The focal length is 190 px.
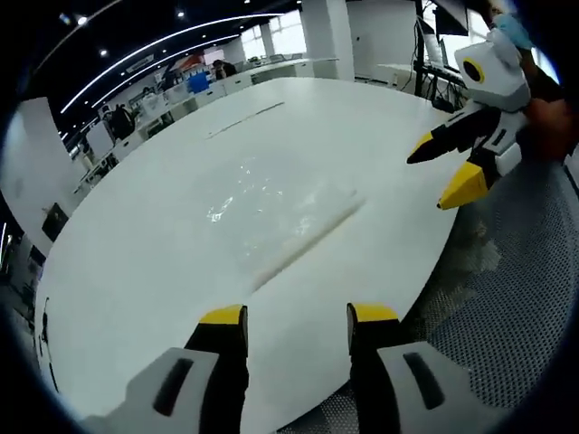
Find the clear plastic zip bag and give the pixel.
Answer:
(275, 212)

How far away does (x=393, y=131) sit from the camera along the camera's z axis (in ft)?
1.16

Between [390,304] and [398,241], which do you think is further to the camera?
[398,241]

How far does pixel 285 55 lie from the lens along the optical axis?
336.0 centimetres

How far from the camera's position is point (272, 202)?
0.26 meters

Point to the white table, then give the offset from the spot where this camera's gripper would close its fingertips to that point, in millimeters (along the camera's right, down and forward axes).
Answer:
[136, 280], offset (-243, 46, 85)

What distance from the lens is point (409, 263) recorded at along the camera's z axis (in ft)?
0.57

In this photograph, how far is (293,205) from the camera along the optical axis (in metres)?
0.25

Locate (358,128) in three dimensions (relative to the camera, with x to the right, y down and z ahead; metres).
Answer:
(0.141, -0.197, 0.372)

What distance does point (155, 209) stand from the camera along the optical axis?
0.31m

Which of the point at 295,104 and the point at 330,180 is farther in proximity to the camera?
the point at 295,104

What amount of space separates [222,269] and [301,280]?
0.09 meters

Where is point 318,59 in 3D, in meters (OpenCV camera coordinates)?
(0.440, -2.853, 2.534)

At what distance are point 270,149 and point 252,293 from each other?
0.909 ft

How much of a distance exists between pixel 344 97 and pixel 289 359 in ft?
2.30

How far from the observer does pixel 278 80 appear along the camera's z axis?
0.95 m

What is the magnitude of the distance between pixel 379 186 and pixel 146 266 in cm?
37.2

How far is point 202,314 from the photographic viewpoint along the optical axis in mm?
173

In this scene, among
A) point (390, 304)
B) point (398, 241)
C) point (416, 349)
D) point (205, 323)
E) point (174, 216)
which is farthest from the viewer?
point (174, 216)
